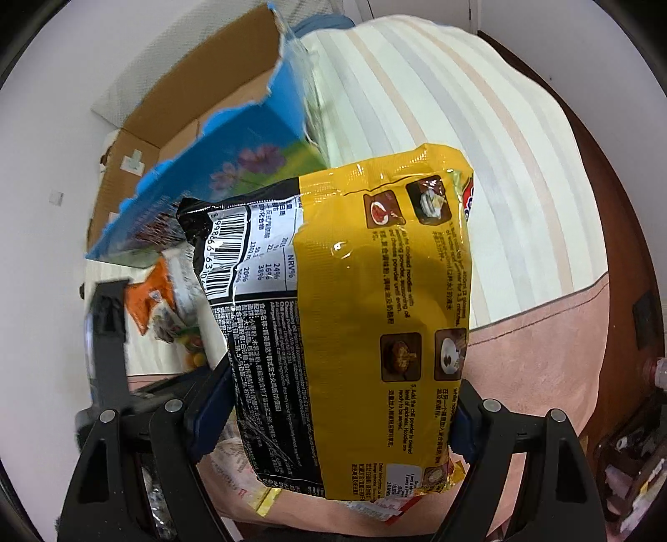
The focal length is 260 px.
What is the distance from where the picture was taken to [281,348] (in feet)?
0.264

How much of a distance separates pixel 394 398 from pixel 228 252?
75 mm

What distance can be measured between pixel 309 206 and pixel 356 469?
3.88 inches

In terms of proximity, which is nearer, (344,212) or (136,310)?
(344,212)

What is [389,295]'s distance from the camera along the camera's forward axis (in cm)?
7.3

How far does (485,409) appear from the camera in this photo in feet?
0.210

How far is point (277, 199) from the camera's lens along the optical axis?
0.292ft

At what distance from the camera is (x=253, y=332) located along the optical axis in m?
0.082

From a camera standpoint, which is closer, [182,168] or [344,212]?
[344,212]

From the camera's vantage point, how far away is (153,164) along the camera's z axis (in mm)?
353

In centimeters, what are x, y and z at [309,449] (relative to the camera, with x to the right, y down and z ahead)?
(-0.8, 6.2, 8.0)

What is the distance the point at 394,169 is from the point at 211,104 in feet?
1.271

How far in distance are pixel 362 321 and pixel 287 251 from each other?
32 mm

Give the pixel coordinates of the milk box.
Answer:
(217,175)

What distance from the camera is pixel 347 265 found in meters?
0.074

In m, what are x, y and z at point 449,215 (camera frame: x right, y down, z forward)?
(0.037, -0.021, 0.073)

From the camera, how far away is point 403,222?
0.075 metres

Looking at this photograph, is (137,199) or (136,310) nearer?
(137,199)
